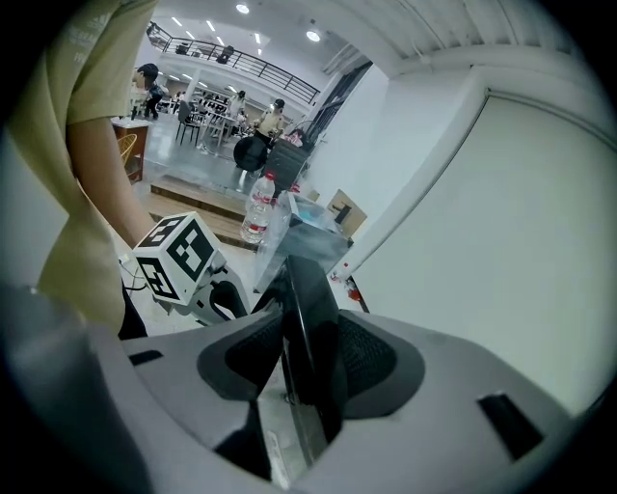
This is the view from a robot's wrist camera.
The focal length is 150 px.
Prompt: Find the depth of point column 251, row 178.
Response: 2.3 meters

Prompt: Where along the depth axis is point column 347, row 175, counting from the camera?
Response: 1.5 meters

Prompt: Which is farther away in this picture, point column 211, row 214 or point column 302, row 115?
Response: Point column 302, row 115

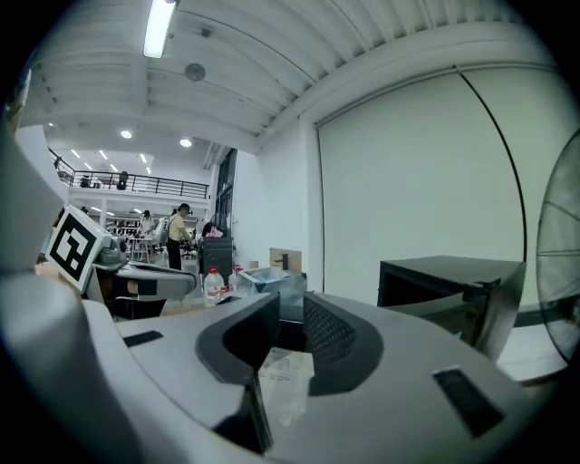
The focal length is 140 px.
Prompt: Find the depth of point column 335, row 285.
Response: 1.3 meters

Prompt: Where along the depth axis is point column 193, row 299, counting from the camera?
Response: 1.6 meters

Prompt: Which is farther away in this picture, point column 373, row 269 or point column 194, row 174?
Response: Point column 194, row 174

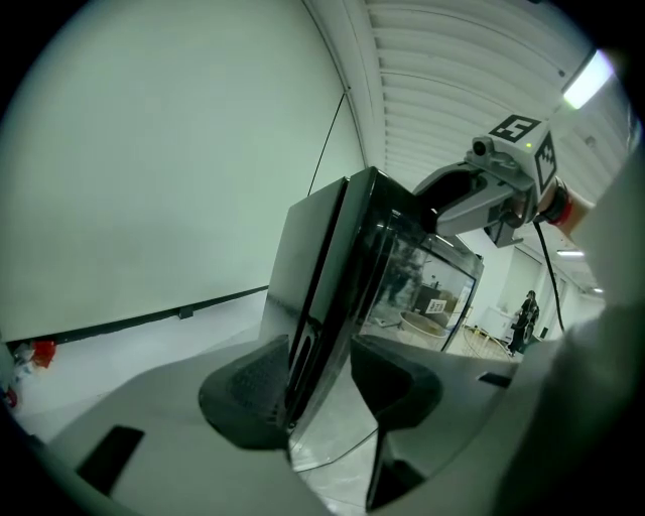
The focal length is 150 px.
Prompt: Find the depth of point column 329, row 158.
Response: 1.4 meters

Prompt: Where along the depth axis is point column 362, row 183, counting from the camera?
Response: 0.1 meters

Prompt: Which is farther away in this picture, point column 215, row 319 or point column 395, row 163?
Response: Point column 395, row 163

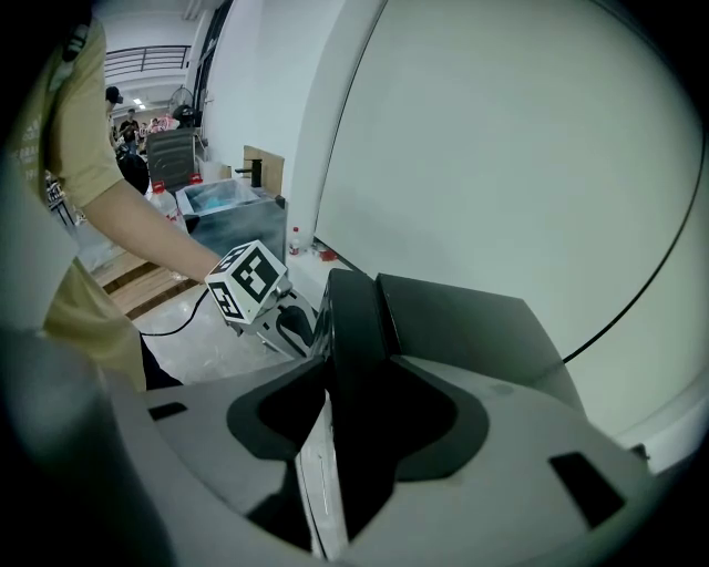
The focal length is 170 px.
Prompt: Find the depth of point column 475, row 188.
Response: 0.5 meters

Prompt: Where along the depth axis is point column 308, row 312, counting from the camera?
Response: 0.3 meters

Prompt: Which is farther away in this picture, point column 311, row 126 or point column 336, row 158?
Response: Point column 336, row 158

